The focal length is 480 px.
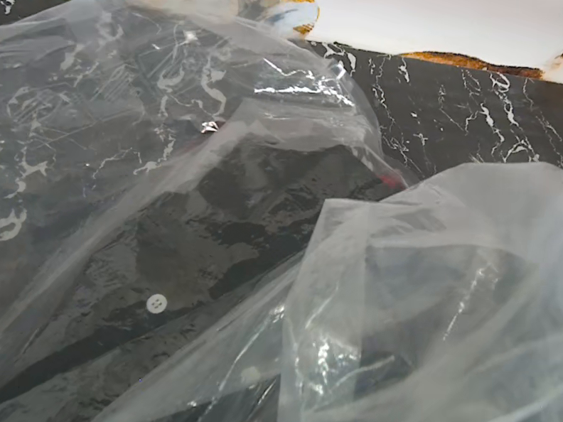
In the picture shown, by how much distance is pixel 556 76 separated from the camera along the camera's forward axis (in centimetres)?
61.5

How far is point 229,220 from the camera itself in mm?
397

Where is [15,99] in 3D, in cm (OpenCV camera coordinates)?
(-21.6, -8.7, 44.9)

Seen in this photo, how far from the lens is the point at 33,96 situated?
0.454m

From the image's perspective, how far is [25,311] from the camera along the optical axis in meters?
0.345

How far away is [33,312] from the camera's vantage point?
1.134 ft

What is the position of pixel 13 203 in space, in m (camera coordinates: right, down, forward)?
(-0.191, -0.004, 0.391)

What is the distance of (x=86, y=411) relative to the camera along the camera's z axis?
0.313m

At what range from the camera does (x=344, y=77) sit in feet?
1.701

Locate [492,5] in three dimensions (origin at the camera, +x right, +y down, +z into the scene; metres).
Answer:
(0.256, -0.232, 0.547)

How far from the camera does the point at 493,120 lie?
52.0 centimetres

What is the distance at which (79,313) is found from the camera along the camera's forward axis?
0.349m
